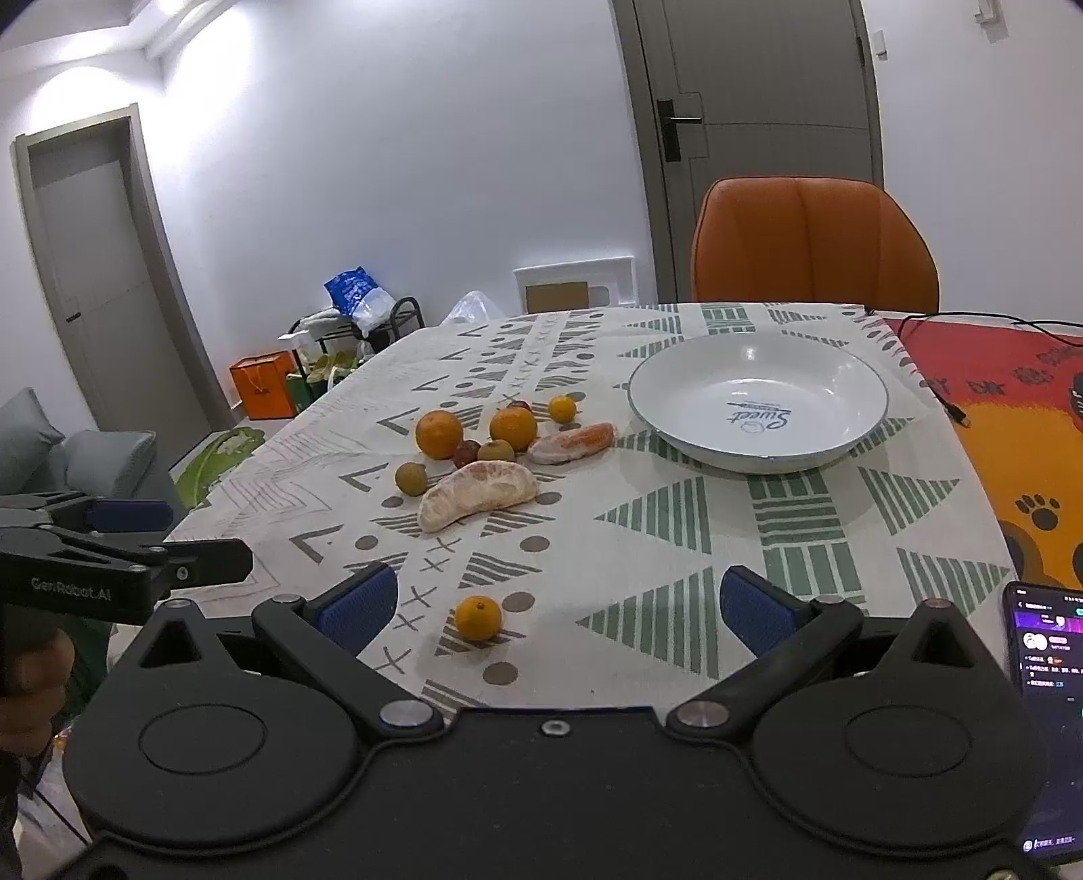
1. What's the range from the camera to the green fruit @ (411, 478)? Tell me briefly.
Approximately 38.1 cm.
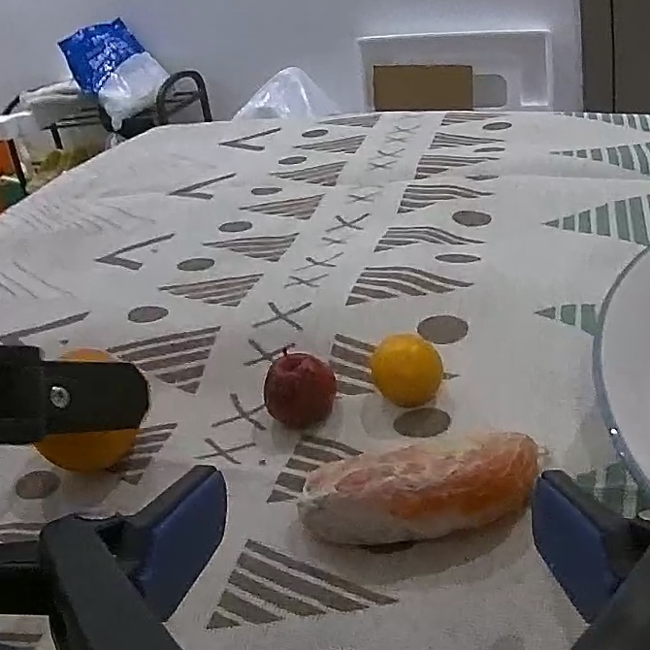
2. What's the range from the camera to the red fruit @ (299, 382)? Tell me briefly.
Approximately 23.6 cm.
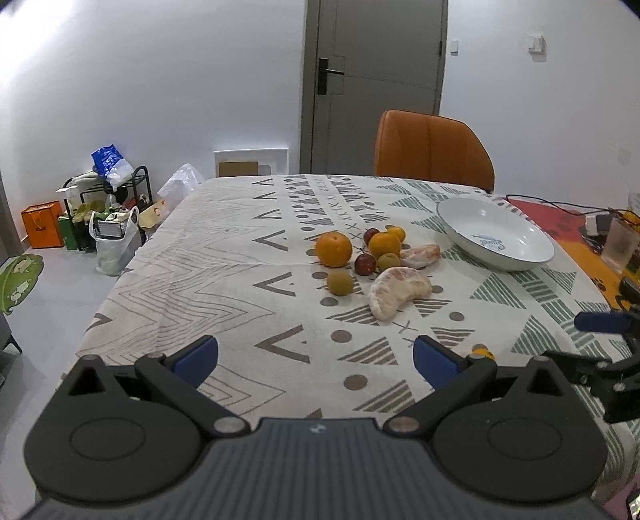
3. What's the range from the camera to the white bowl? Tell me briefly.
Approximately 43.9 cm.
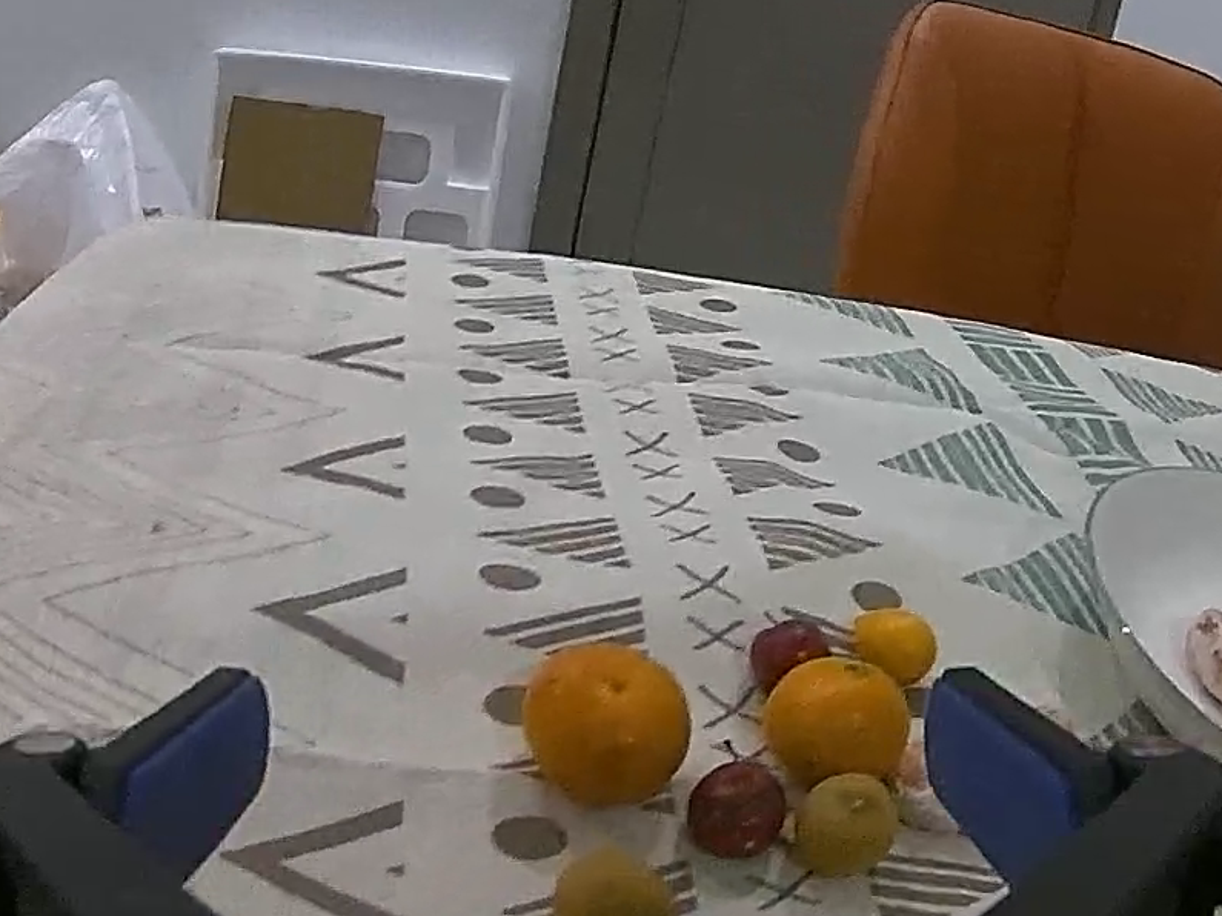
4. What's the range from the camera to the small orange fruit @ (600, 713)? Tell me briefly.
Approximately 27.1 cm.
